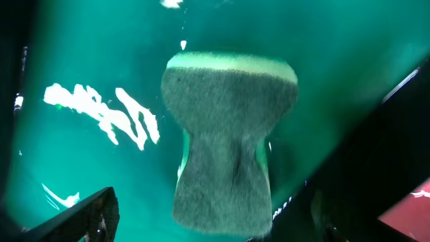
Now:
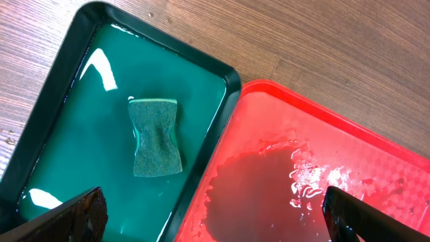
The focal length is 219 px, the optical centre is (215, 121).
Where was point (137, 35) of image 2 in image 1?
out of view
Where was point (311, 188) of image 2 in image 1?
out of view
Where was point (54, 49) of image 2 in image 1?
out of view
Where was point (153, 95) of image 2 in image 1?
[229, 46]
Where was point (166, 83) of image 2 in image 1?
[266, 15]
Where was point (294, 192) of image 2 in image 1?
out of view
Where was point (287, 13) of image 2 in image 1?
out of view
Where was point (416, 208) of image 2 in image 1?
out of view
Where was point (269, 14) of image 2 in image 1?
out of view
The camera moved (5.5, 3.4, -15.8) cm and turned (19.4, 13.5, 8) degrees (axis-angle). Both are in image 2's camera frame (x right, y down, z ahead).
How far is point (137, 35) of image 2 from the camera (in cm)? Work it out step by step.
Same point in image 1: out of view, so can't triangulate
Depth by eye ≈ 25.9 cm
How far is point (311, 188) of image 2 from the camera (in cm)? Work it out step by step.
Same point in image 1: out of view, so can't triangulate
Depth by eye ≈ 32.2 cm
